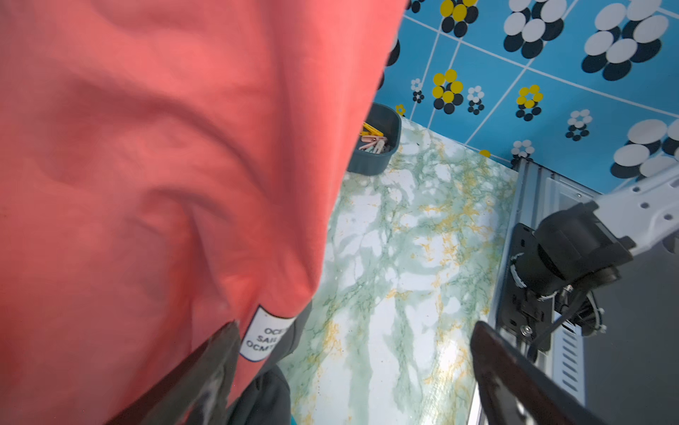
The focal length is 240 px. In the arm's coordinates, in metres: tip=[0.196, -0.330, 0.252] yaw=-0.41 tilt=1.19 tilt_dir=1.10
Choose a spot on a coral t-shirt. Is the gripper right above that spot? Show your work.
Coral t-shirt: pixel (182, 114)
Spot straight below the gripper: (322, 390)
Error right in the image ≈ -0.061 m
Error up in the image ≈ 0.042 m
Image right, in the arm's axes = (cos(yaw), sin(yaw)) = (cos(-0.41), sin(-0.41)) = (0.917, -0.399)
Image up, in the arm's axes = (-sin(yaw), cos(yaw)) = (0.399, 0.917)
Move = error right × image right + error up × image up = -0.061 × (0.917, -0.399) + 0.042 × (0.399, 0.917) = (-0.039, 0.063) m
New position = tip + move = (0.196, -0.330) + (-0.039, 0.063) = (0.157, -0.267) m
Length of the move = √((-0.039)² + 0.063²) = 0.074 m
Lined up (within 0.02 m)? 0.074 ≥ 0.02, so no
